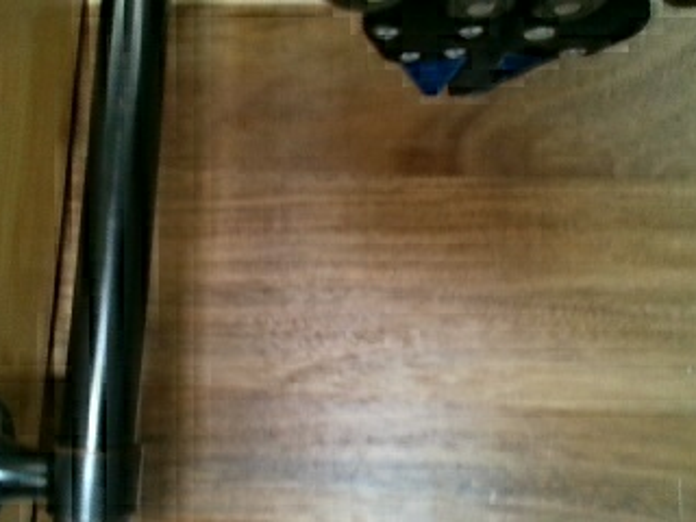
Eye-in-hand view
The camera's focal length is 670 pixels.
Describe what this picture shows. A black and blue gripper is at the top edge of the view in front of a brown wood-grain surface, with a shiny black bar running along the left side.
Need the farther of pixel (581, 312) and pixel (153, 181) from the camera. pixel (581, 312)
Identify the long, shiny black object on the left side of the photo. a black metal bar or tube
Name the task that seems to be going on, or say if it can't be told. unclear; possibly reaching toward a black bar
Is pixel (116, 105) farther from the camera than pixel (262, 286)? no
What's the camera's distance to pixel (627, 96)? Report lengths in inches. ~10.3 in
